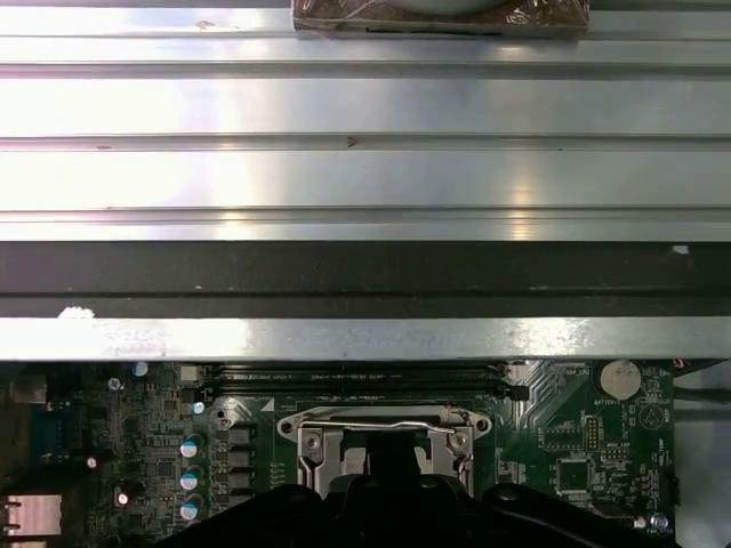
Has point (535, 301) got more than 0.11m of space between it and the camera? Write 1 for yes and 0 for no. 0
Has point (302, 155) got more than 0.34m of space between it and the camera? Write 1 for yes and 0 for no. 0
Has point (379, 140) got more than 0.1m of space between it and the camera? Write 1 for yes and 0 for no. 1
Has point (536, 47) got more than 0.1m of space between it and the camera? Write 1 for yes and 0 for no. 1
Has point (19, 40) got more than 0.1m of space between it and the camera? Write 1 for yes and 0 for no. 1
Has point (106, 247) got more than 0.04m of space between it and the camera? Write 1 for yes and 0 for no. 1
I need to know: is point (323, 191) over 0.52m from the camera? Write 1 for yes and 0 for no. 0
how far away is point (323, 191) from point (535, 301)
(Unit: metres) 0.192
